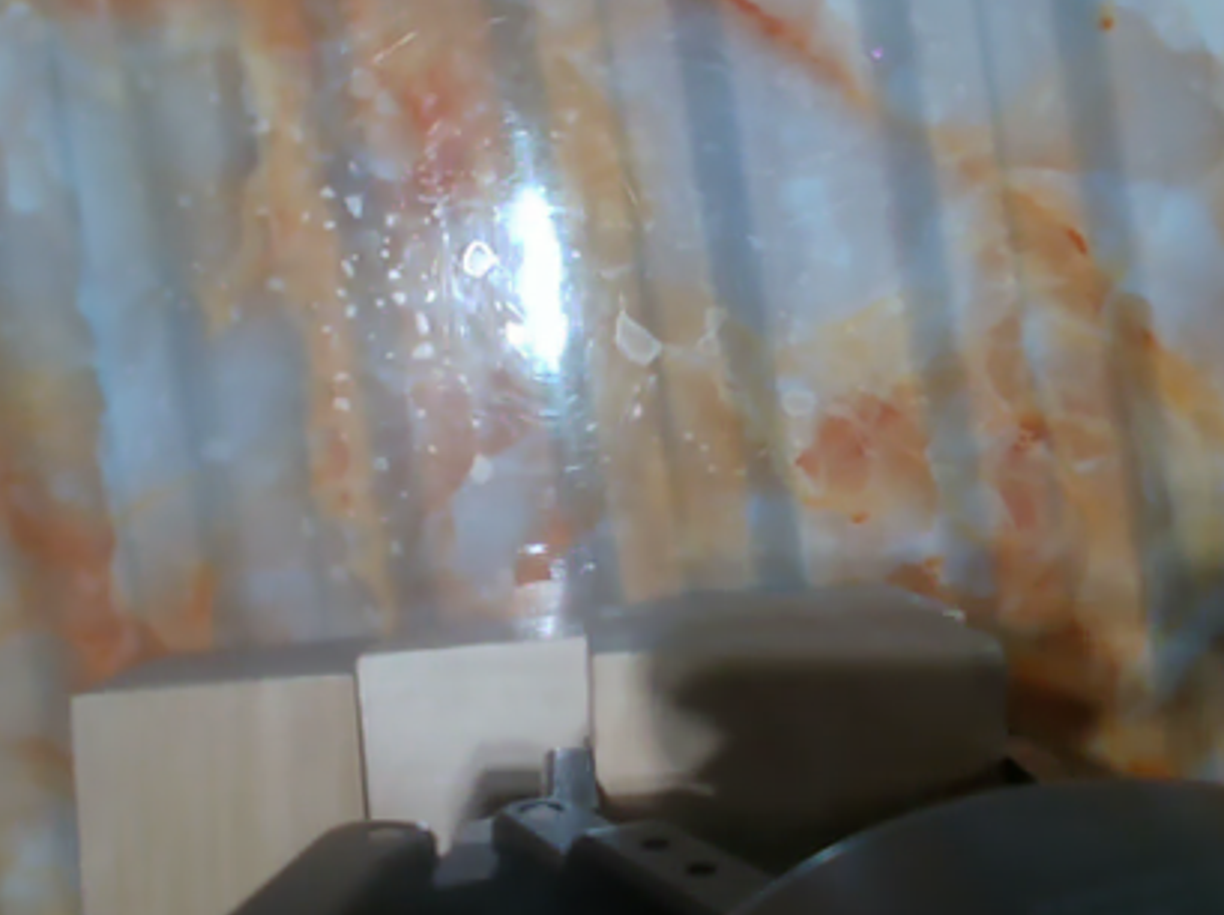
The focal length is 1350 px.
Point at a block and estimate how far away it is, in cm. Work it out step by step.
Location: (213, 737)
Edge pixels: (78, 824), (362, 806)
Apparent size = sqrt((362 - 78)**2 + (824 - 806)**2) = 285 px
True size ~ 5.8 cm
Depth = focal length * true size / apparent size = 1350 * 5.8 / 285 = 27.5 cm
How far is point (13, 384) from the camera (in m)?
0.335
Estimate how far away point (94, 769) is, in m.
0.277
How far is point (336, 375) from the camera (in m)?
0.333
